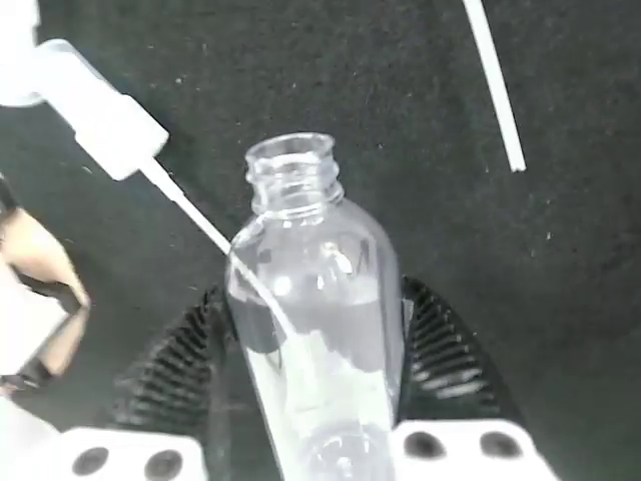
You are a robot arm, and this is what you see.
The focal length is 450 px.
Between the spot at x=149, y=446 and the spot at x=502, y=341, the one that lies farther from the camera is the spot at x=502, y=341.
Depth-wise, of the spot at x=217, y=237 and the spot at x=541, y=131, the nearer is the spot at x=541, y=131.
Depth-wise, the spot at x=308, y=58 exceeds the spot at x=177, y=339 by 1.2 inches.
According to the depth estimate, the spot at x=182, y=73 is 5.7 inches from the camera.
